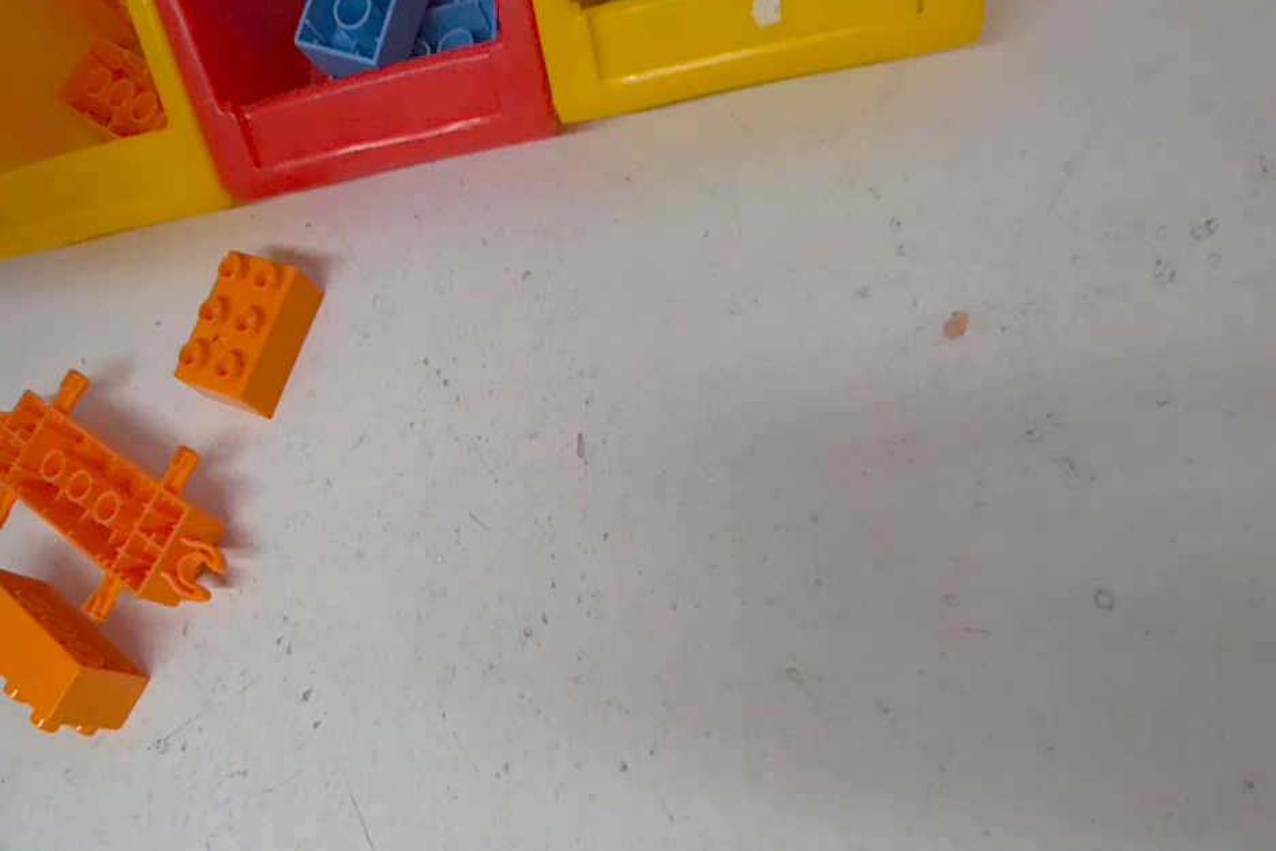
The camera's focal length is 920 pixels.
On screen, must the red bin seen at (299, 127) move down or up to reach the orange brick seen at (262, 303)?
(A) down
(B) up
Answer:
(A) down
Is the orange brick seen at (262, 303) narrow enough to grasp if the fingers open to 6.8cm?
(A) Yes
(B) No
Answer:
(A) Yes
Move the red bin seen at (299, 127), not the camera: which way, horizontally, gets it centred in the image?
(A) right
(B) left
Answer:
(A) right
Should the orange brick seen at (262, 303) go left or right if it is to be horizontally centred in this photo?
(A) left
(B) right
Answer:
(B) right
